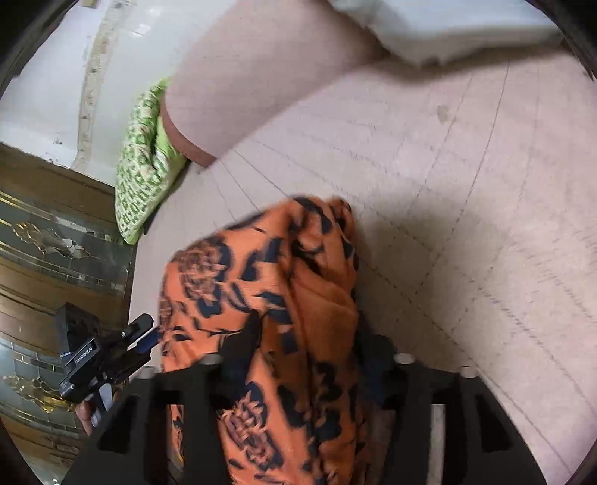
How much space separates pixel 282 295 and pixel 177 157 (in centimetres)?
54.4

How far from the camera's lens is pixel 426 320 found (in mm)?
119

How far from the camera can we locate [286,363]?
93 mm

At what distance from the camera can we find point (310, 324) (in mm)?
97

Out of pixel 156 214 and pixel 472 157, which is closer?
pixel 472 157

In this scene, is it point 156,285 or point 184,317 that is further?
point 156,285

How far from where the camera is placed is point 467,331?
0.099 meters

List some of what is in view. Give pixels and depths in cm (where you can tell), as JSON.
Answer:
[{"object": "green patterned cushion", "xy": [146, 160], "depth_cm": 44.1}, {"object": "wooden glass-panelled cabinet", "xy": [44, 261]}]

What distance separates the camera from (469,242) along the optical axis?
0.354 feet

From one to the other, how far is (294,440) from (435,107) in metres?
0.245

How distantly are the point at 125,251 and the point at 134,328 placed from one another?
113.3cm

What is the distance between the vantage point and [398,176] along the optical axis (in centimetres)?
15.1

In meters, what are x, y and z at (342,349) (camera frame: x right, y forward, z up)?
(0.020, 0.100, -0.045)

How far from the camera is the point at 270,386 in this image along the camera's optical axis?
0.292 feet

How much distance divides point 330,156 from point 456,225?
137 millimetres

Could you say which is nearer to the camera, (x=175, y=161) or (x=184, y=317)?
(x=184, y=317)

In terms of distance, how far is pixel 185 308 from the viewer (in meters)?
0.158

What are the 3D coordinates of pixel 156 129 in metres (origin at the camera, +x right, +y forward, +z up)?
(-0.386, 0.461, 0.334)
